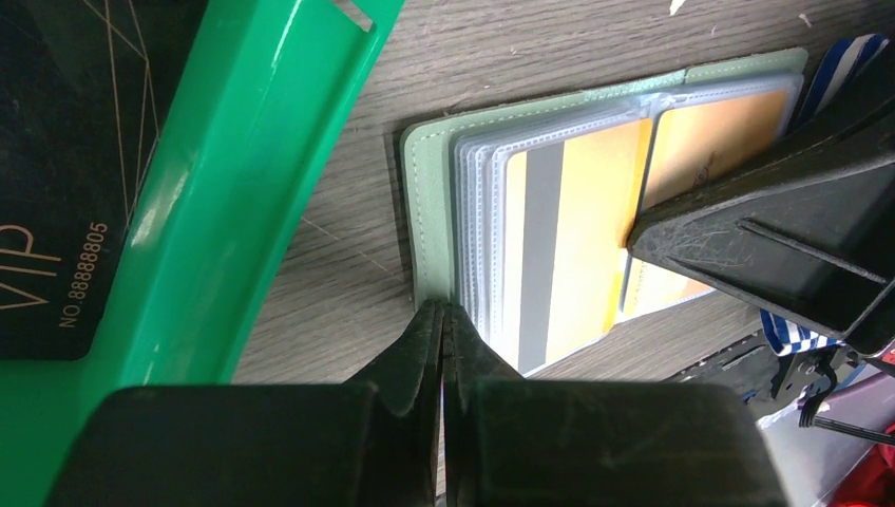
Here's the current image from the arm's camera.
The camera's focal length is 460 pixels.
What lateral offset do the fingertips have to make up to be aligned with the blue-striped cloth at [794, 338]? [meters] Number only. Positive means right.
0.182
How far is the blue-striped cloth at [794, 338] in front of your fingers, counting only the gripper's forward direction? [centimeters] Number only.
3.6
